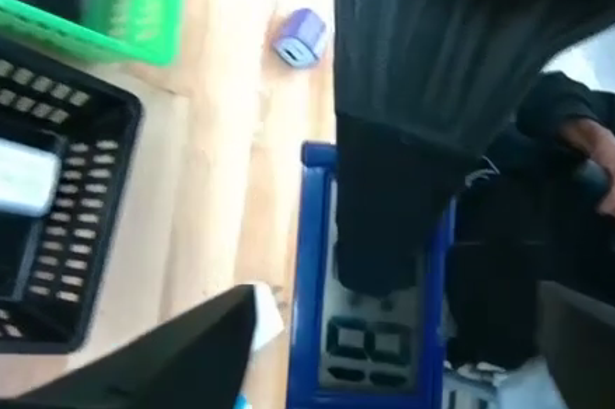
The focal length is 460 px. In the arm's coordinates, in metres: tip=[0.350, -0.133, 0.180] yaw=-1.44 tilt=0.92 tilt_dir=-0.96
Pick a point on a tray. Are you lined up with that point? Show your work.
Tray: pixel (94, 217)
Where the gripper would land if it went straight down: (98, 266)
Offset right in the image ≈ -0.016 m
Offset up in the image ≈ 0.024 m
Image right, in the arm's axes = (cos(yaw), sin(yaw)) = (cos(-1.44), sin(-1.44)) = (0.130, -0.991)
Image up, in the arm's axes = (-sin(yaw), cos(yaw)) = (0.991, 0.130)
Move = offset right * image right + offset up * image up = -0.016 * (0.130, -0.991) + 0.024 * (0.991, 0.130) = (0.022, 0.019) m
New position = tip + move = (0.350, -0.133) + (0.022, 0.019) = (0.372, -0.114) m
Distance to move = sqrt(0.022^2 + 0.019^2) = 0.029 m
Lined up (within 0.02 m)? 0.029 >= 0.02, so no
